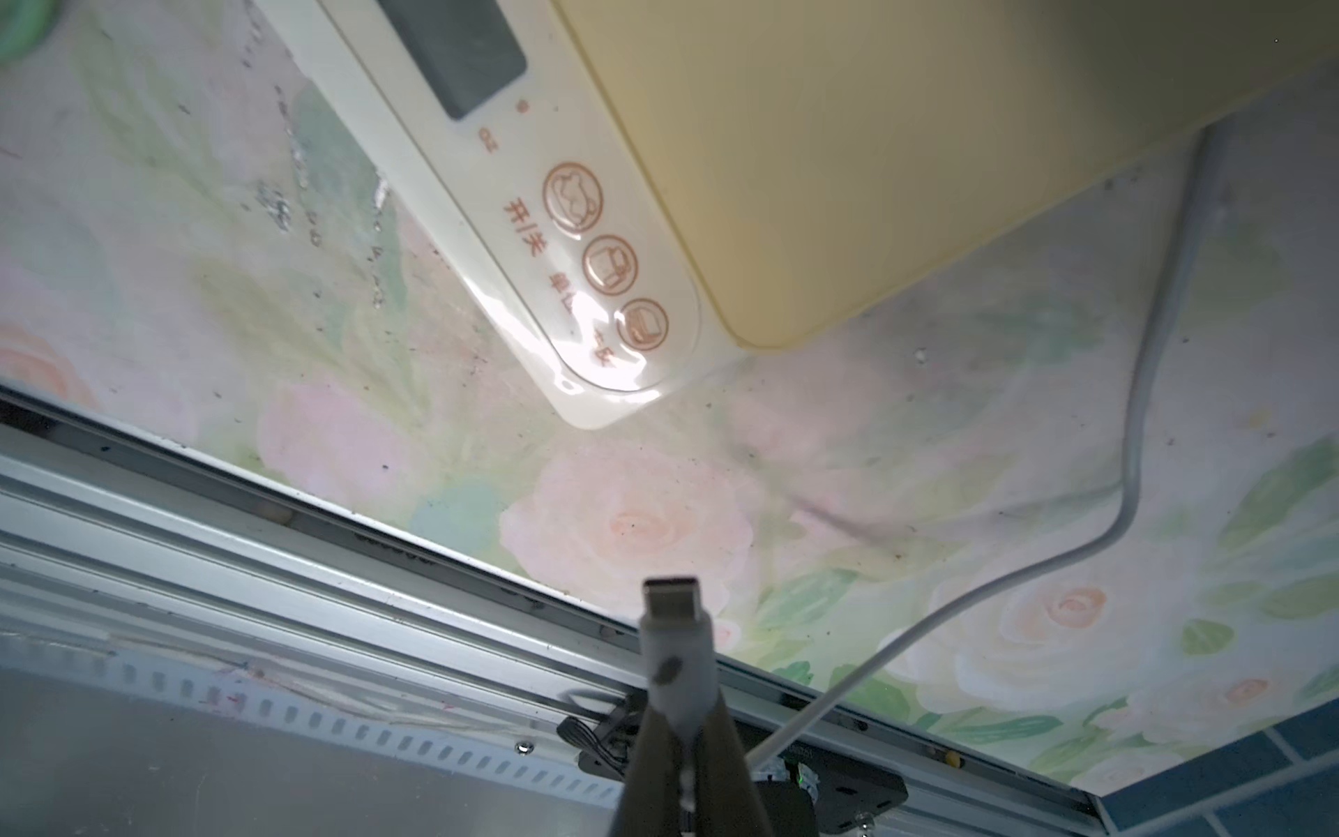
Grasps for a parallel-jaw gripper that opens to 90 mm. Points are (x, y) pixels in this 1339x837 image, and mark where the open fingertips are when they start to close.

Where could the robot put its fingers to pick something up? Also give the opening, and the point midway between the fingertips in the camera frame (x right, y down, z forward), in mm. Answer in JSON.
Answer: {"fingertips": [[852, 641], [897, 664]], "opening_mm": 32, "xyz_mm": [95, 97, 224]}

